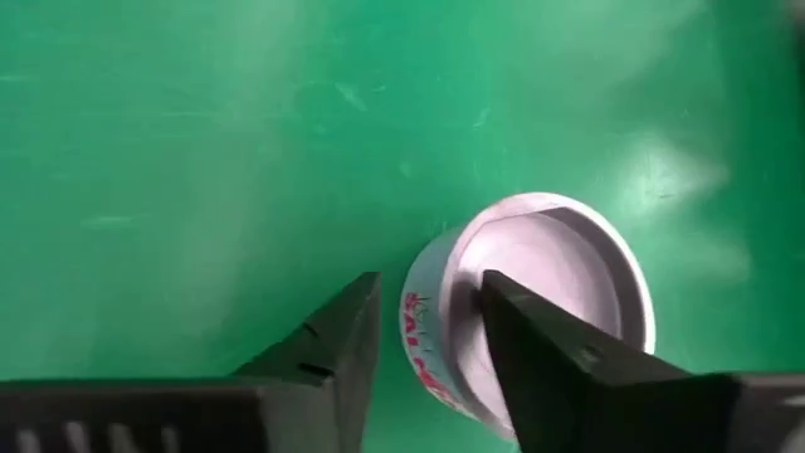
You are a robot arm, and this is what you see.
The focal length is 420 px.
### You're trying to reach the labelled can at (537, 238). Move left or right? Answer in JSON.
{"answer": "right"}

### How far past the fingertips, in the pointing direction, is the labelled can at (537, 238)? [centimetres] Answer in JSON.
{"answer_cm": 1.4}

